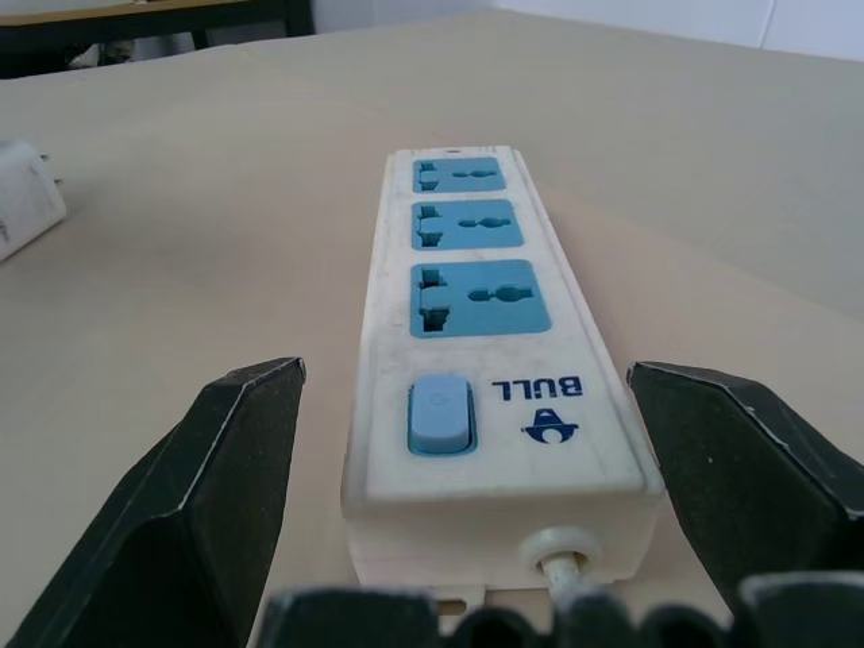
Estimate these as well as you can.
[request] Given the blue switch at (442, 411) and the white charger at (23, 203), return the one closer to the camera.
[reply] the blue switch
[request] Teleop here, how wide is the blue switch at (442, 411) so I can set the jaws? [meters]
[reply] around 0.012 meters
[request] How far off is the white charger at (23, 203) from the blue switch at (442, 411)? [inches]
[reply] around 9.8 inches
